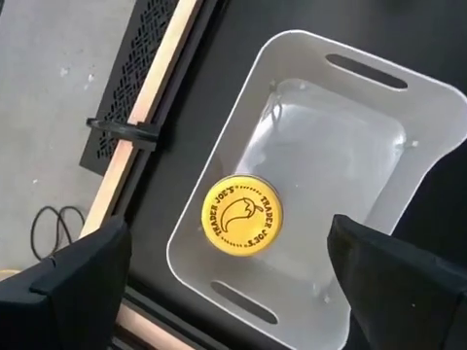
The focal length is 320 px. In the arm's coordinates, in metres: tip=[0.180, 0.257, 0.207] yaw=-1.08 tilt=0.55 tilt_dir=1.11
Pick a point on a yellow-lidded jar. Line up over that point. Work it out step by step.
Yellow-lidded jar: pixel (241, 214)
Spot straight below the gripper: (263, 225)
Offset right in the image ≈ -0.012 m
Offset up in the image ≈ 0.007 m
Image right, in the arm's axes = (cos(yaw), sin(yaw)) = (cos(-1.08), sin(-1.08)) = (0.471, -0.882)
Image up, in the arm's axes = (-sin(yaw), cos(yaw)) = (0.882, 0.471)
Move = offset right × image right + offset up × image up = -0.012 × (0.471, -0.882) + 0.007 × (0.882, 0.471) = (0.001, 0.014) m
New position = tip + move = (0.180, 0.257) + (0.001, 0.014) = (0.181, 0.271) m
Distance to move = √(0.001² + 0.014²) = 0.014 m
Lined up to begin with (within 0.02 m)? 0.014 < 0.02, so yes
